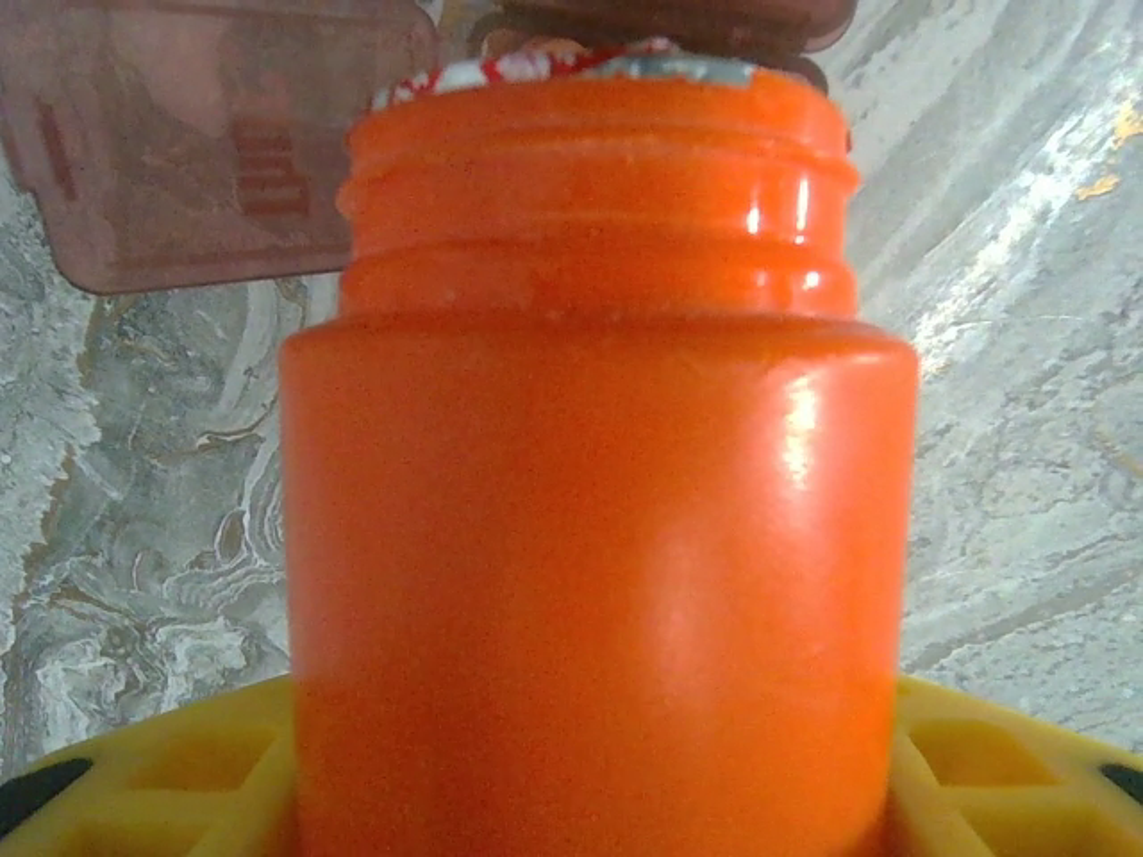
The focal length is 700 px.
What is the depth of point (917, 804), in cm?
6.0
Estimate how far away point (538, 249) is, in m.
0.054
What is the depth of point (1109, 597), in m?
0.127
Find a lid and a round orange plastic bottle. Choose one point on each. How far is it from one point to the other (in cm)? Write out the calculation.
Lid: pixel (175, 129), depth: about 10.5 cm
Round orange plastic bottle: pixel (597, 424), depth: about 4.9 cm
Difference across the image: about 7.7 cm
Depth difference = 10.5 - 4.9 = 5.6 cm
Distance = sqrt(difference across the image^2 + depth difference^2) = sqrt(7.7^2 + 5.6^2) = 9.5 cm
